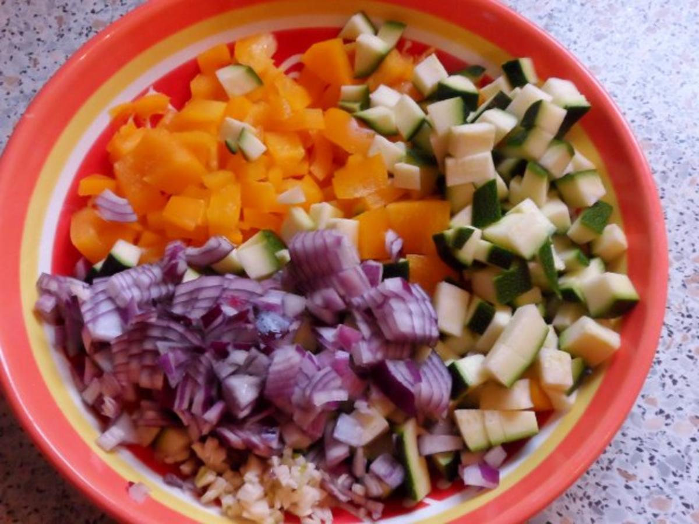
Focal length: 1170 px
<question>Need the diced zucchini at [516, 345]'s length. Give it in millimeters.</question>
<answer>28</answer>
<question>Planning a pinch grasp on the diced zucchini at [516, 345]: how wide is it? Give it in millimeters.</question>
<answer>14</answer>
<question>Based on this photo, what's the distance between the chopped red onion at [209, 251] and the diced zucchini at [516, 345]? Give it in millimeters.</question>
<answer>112</answer>
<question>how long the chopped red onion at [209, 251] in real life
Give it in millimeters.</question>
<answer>17</answer>
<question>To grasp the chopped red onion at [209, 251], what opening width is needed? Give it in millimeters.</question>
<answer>8</answer>
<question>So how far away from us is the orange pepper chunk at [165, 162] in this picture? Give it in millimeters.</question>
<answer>423</answer>
